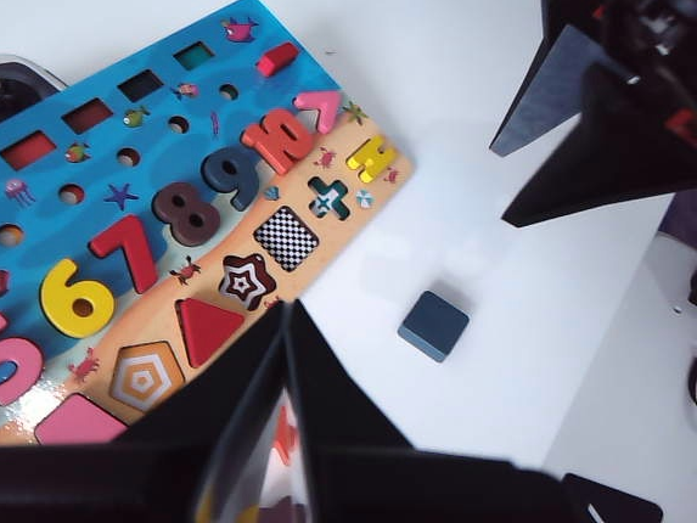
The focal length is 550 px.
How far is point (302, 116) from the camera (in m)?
0.389
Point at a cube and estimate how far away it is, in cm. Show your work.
Position in the image: (432, 324)
Endpoints: (418, 349), (450, 301)
Size in the image = √((450 − 418)² + (349 − 301)²) = 58 px
Physical size ≈ 3.7 cm
Depth = focal length × physical size / size in the image = 550 × 3.7 / 58 = 35.1 cm
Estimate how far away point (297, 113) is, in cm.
38.8
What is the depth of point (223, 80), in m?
0.377
